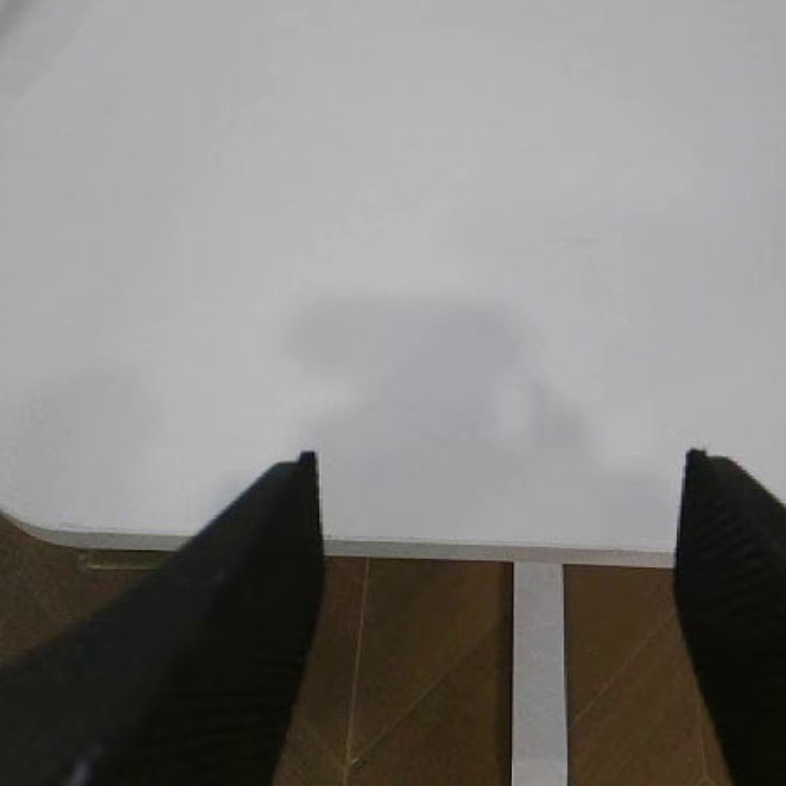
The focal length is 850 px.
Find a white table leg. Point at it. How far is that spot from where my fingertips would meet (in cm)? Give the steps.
Where the fingertips would meet: pixel (498, 516), depth ~ 12.1 cm
White table leg: pixel (538, 675), depth ~ 109.3 cm
Ahead = object depth - fingertip depth = 109.3 - 12.1 = 97.2 cm
Right of the fingertips ~ 4.2 cm
Down from the fingertips ~ 40.6 cm
Distance = sqrt(ahead**2 + right**2 + down**2) = sqrt(97.2**2 + 4.2**2 + 40.6**2) = 105.4 cm
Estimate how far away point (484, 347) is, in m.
0.367
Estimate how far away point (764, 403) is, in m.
0.365
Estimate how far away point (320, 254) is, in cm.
38.6
